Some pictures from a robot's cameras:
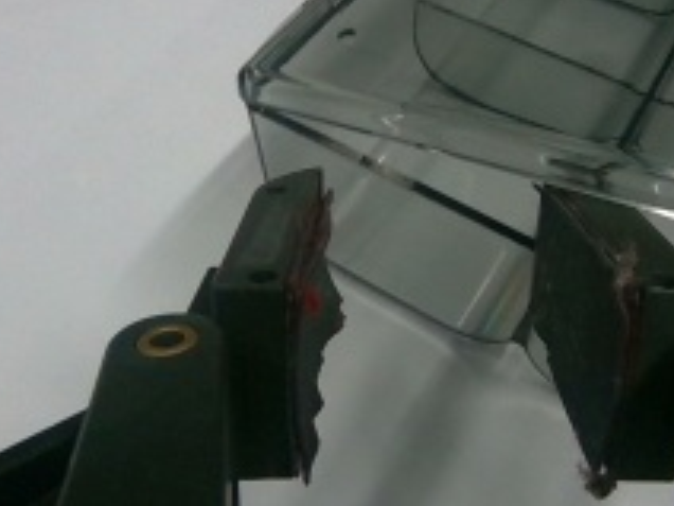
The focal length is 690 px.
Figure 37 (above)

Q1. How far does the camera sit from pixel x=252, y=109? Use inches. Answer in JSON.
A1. {"answer_in": 5.0}

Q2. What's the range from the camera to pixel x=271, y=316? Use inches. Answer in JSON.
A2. {"answer_in": 3.1}

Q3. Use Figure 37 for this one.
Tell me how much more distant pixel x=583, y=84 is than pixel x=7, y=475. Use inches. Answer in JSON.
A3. {"answer_in": 4.4}

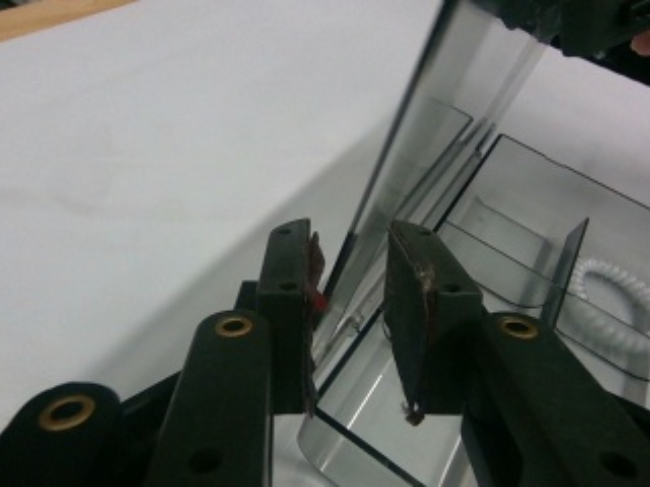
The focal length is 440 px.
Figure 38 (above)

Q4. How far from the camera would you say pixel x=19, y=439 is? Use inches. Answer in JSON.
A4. {"answer_in": 2.0}

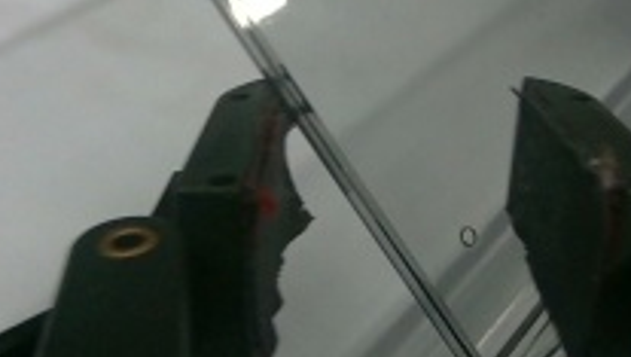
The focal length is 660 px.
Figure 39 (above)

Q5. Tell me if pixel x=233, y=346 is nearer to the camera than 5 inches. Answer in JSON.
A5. {"answer": true}

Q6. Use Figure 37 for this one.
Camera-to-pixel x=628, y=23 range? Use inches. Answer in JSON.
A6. {"answer_in": 7.6}

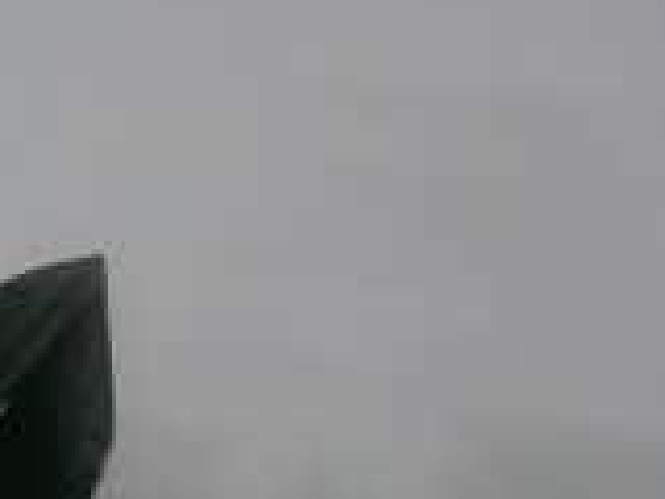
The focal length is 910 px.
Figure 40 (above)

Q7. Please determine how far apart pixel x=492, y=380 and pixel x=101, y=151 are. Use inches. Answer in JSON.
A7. {"answer_in": 4.0}

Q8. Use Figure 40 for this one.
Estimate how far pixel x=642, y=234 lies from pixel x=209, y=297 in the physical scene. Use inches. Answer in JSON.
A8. {"answer_in": 3.7}

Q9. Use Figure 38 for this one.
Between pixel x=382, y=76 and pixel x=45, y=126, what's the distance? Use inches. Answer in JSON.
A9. {"answer_in": 9.3}

